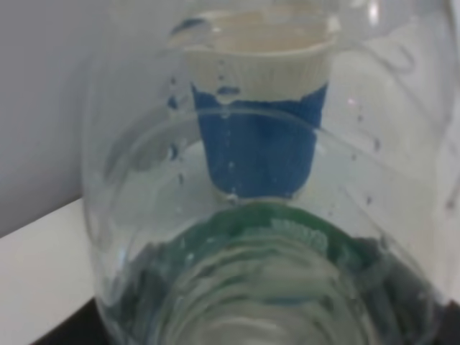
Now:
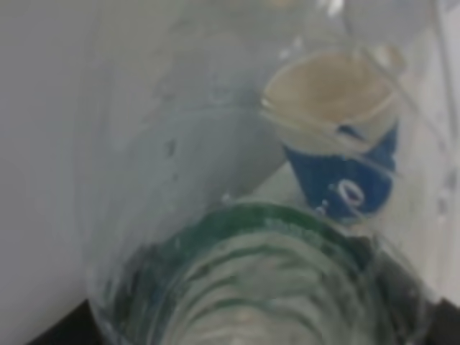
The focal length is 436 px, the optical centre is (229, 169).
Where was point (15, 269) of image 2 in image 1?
out of view
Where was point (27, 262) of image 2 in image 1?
out of view
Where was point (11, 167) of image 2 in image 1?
out of view
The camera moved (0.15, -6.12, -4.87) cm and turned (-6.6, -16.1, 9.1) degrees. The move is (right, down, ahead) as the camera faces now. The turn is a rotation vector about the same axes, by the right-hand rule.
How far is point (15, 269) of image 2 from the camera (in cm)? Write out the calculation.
Same point in image 1: out of view, so can't triangulate
Estimated depth ≈ 28.7 cm
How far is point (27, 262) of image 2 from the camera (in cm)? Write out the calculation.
Same point in image 1: out of view, so can't triangulate
Estimated depth ≈ 29.0 cm
